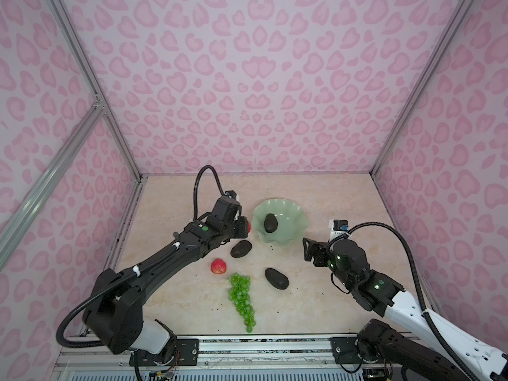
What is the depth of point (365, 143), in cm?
113.7
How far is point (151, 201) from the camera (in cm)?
114.3
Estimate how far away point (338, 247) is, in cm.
60.5
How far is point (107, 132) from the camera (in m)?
1.023
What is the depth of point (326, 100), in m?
0.981
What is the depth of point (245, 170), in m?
1.256
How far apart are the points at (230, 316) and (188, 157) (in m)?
0.725
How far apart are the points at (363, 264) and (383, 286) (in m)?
0.060
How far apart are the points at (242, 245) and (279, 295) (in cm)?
22.2
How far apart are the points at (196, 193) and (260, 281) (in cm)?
44.3
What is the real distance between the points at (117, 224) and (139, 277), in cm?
74.8
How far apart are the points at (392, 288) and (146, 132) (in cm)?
104.4
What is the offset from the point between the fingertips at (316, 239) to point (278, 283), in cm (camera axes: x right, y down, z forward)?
-11.7, 15.5, 3.9
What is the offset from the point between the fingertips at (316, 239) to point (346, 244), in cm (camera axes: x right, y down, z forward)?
1.6, -2.3, -19.8
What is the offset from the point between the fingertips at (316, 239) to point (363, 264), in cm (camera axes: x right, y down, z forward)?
4.4, 1.8, -22.2
